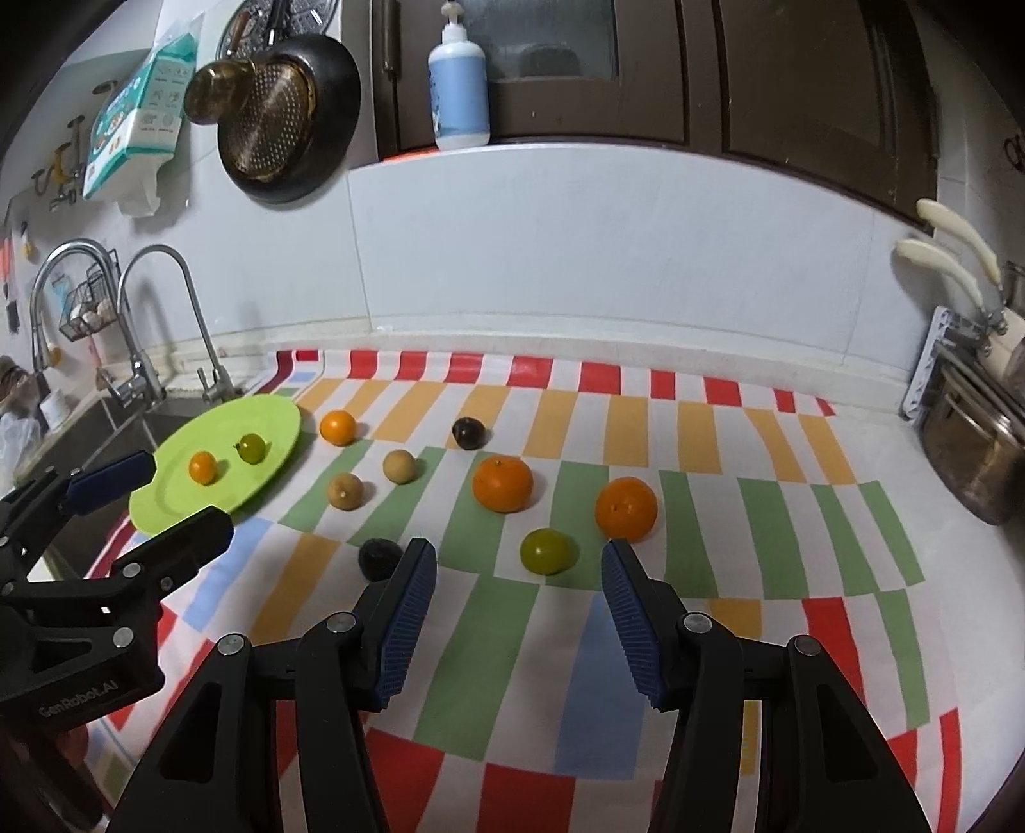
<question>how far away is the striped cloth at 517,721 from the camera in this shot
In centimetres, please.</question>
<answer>16 centimetres.</answer>
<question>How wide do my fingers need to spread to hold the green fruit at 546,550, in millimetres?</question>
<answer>33 millimetres.</answer>
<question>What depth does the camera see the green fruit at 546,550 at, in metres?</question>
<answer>0.22 metres.</answer>
